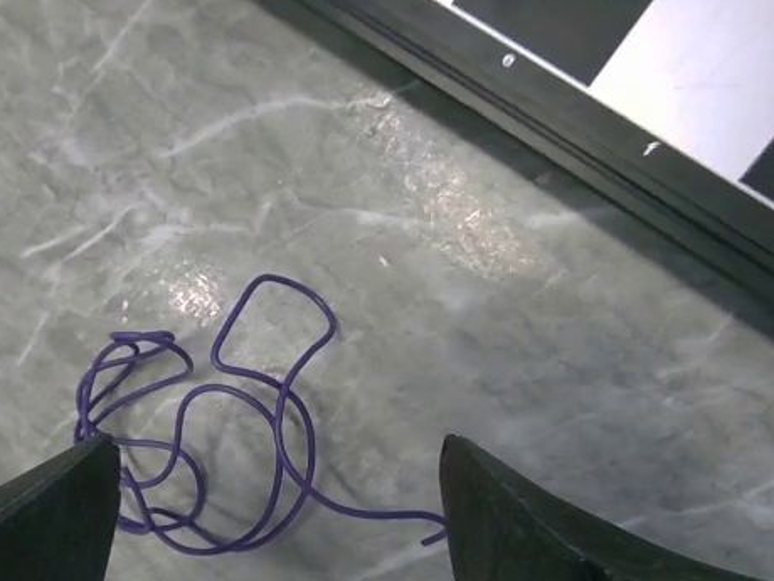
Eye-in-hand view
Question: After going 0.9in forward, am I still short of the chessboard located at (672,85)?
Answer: yes

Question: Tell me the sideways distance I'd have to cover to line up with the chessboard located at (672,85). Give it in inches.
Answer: right by 3.2

